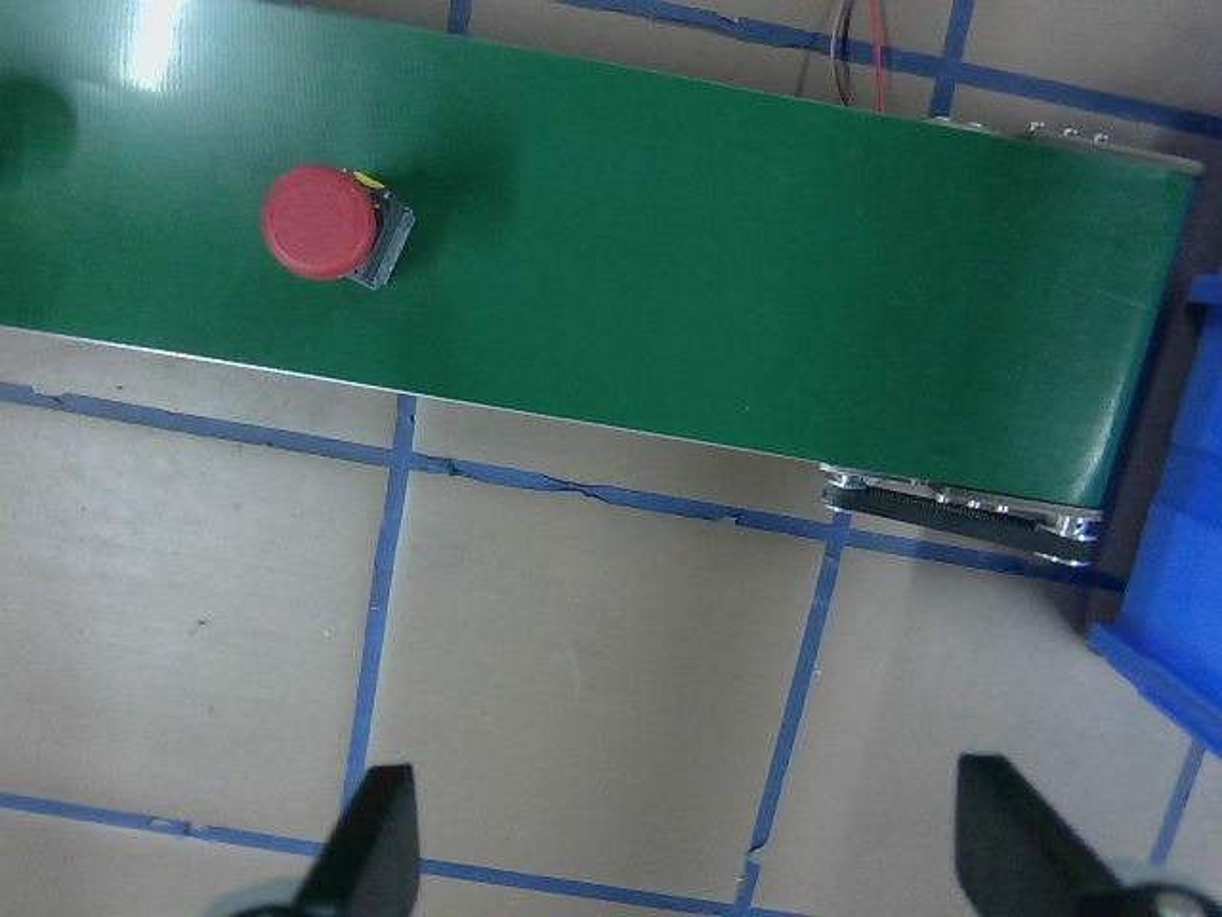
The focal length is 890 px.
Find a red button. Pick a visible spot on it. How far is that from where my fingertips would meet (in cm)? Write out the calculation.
Where the fingertips would meet: at (680, 778), depth ≈ 16.0 cm
Red button: at (319, 228), depth ≈ 32.8 cm
Forward = object depth - fingertip depth = 32.8 - 16.0 = 16.8 cm
Right of the fingertips ≈ -12.1 cm
Down from the fingertips ≈ -14.3 cm
Total distance = √(forward² + right² + down²) = √(16.8² + (-12.1)² + (-14.3)²) = 25.2 cm
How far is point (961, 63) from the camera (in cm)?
42.9
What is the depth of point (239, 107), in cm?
36.5
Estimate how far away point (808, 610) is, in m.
0.491
